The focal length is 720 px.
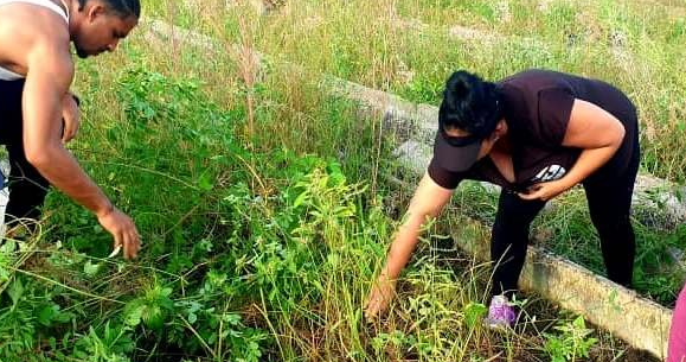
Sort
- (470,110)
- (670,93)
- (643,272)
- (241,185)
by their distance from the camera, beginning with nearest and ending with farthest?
(470,110) < (241,185) < (643,272) < (670,93)

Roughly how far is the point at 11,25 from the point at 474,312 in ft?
5.06

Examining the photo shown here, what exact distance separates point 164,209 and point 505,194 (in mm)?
1259

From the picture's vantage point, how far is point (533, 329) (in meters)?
2.52

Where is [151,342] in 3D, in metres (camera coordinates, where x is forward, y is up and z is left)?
(2.47, -0.53, 0.63)

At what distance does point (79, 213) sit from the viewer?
275 cm

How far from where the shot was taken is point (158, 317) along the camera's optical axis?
214 centimetres

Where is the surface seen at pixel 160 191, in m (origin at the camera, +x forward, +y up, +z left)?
(2.79, -0.04, 0.67)

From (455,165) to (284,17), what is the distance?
9.50 feet

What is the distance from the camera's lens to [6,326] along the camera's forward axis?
78.0 inches

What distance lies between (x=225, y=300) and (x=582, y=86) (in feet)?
4.60

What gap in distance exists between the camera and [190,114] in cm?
283

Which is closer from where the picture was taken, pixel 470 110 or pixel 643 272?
pixel 470 110

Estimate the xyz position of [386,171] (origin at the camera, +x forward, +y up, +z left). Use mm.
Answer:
(3372, 44, -207)

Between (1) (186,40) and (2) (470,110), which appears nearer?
(2) (470,110)

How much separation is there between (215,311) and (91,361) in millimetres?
464

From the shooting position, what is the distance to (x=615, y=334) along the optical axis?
2.45 meters

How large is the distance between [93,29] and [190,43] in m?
2.31

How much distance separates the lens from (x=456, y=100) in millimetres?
1956

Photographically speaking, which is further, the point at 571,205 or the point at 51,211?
the point at 571,205

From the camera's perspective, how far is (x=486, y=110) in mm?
1984

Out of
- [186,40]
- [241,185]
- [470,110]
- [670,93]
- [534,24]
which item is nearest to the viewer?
[470,110]

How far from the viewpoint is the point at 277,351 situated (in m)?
2.41
